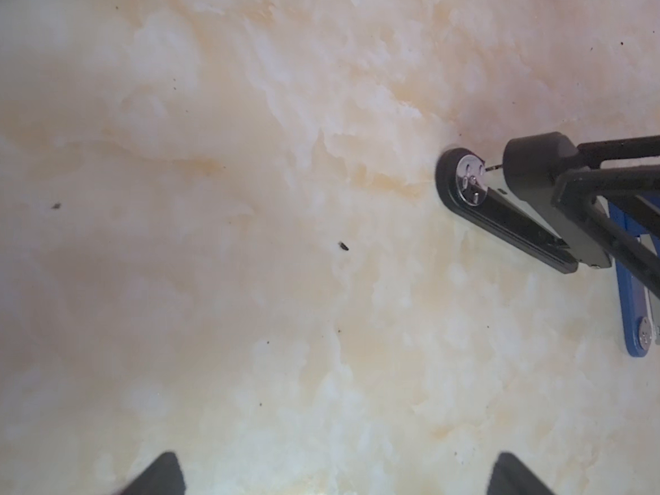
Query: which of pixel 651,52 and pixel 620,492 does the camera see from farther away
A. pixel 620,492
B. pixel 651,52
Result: B. pixel 651,52
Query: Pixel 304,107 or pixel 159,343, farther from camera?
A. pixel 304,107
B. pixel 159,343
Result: A. pixel 304,107
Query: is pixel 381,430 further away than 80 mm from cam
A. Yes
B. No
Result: A. Yes
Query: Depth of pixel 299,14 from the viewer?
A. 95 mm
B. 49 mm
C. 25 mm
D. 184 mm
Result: D. 184 mm
